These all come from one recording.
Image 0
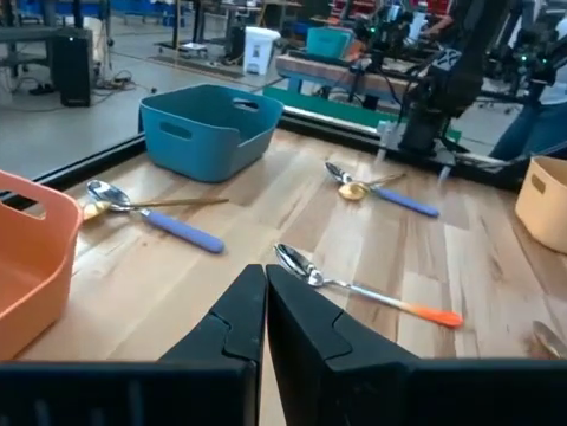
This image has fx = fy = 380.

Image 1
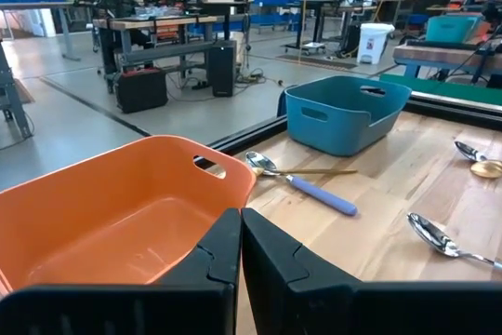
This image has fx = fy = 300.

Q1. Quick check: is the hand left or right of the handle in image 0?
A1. right

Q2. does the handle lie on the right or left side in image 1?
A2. right

